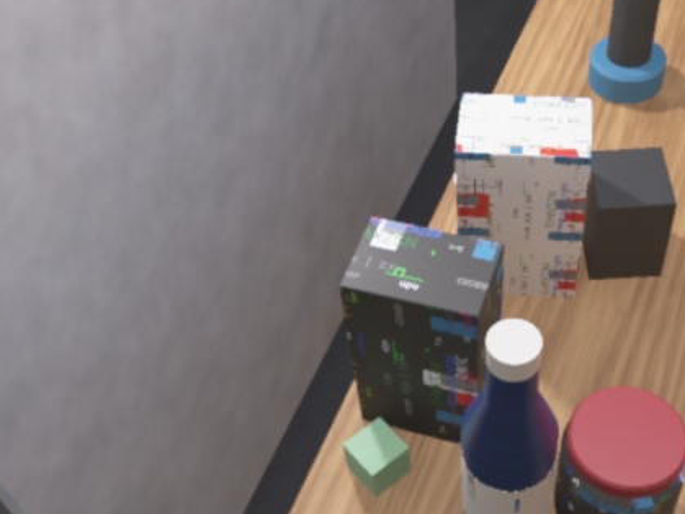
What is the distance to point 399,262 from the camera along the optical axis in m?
0.666

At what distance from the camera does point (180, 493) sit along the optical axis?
4.066ft

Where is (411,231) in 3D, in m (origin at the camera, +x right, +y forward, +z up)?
(0.047, 0.683, 0.017)

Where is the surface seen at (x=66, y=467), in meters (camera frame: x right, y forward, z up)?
(-0.267, 0.987, -0.203)

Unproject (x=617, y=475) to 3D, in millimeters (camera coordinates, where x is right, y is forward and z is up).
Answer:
(172, 619, -137)

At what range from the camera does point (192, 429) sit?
4.025 feet

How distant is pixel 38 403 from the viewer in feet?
3.016

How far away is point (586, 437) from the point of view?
25.16 inches

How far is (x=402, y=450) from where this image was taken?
72.5 centimetres

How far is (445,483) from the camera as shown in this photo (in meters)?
0.742

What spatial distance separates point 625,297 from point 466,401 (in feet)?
0.678

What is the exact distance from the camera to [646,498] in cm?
62.4

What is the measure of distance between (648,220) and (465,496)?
283 millimetres

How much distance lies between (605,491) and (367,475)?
7.08 inches

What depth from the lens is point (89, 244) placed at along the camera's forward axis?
0.935m
